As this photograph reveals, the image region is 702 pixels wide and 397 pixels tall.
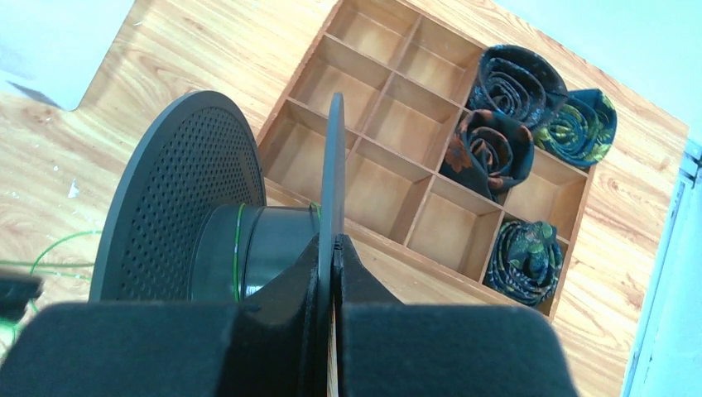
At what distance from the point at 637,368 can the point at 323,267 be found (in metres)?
0.57

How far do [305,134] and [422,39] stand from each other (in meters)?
0.19

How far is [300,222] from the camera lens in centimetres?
16.8

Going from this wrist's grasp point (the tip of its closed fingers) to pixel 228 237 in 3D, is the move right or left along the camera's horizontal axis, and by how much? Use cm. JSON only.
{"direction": "left", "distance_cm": 4.8}

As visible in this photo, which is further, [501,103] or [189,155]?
[501,103]

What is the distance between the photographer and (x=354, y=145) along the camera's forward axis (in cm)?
35.5

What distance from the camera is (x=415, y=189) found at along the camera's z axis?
0.39 metres

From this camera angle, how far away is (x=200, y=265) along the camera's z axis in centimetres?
15.3

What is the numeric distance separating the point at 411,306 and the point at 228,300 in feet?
0.45

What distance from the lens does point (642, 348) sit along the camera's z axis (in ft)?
1.54

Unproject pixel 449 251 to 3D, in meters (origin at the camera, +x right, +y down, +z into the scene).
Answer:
(0.114, 0.062, 0.398)

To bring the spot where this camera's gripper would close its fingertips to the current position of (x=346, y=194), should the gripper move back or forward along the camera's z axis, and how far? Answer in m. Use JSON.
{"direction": "forward", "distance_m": 0.238}

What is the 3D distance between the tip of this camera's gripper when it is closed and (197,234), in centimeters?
6.0

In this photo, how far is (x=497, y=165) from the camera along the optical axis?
0.39 meters

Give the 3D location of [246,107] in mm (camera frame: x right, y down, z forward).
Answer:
(-111, -97, 389)

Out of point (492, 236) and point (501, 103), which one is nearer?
point (492, 236)

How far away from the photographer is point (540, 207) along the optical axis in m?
0.43

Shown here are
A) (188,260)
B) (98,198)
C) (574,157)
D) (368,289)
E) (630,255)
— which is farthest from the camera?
(630,255)

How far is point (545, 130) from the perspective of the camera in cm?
38.8

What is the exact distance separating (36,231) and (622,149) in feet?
2.25

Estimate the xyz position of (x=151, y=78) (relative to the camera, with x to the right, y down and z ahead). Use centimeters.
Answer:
(-20.8, -12.6, 37.6)

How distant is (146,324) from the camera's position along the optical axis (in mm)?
32

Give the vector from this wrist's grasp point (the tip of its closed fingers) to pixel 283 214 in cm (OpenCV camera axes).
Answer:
(-2.5, -1.1, 2.4)

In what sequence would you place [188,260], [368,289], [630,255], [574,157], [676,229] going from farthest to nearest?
[676,229] → [630,255] → [574,157] → [188,260] → [368,289]

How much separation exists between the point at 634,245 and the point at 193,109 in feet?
1.76

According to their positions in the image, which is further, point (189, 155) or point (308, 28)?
point (308, 28)

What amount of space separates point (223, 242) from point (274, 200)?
0.21m
